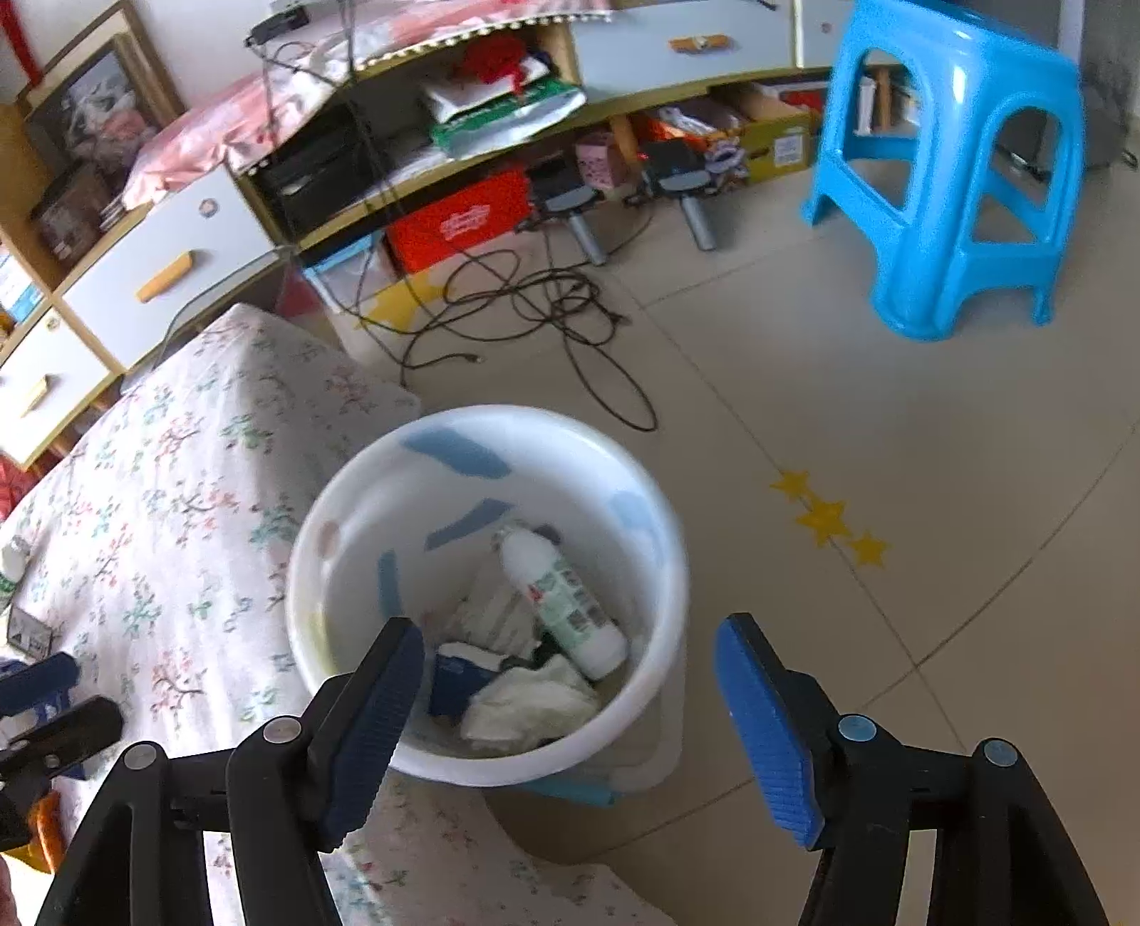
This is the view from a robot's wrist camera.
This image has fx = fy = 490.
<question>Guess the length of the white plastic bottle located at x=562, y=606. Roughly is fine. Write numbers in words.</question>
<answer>one hundred twenty millimetres</answer>
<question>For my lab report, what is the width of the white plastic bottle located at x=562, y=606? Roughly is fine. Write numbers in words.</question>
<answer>thirty-seven millimetres</answer>
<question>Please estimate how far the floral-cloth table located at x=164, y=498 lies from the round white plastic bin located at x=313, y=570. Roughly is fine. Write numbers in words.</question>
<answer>one hundred eighty-eight millimetres</answer>
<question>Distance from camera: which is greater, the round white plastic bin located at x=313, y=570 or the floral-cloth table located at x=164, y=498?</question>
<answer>the floral-cloth table</answer>
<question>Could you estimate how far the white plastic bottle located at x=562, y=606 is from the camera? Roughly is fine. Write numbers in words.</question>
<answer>three hundred four millimetres</answer>
